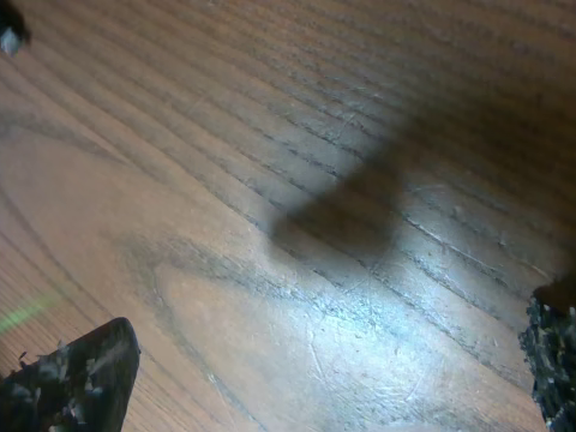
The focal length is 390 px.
Range to pixel column 444, row 179? Use meters.
Approximately 0.09 meters
Give the 3D distance separating pixel column 107, row 354 and pixel column 419, row 384. Use meters.
Approximately 0.08 meters
In terms of distance from the camera, does pixel column 431, row 318 exceed pixel column 569, row 153? Yes or no?
Yes
How far is pixel column 419, row 384 from where the picture was taken? Use meters.
Approximately 0.11 meters
Give the depth of pixel column 47, row 204 relative to the camera. Use meters.
Approximately 0.18 meters
Tell me how far into the scene pixel column 232, row 193 sits, measured from the camera. Use meters.
Approximately 0.13 meters
What's the distance to pixel column 107, row 354 from the camera position? Use meters.
Approximately 0.09 meters
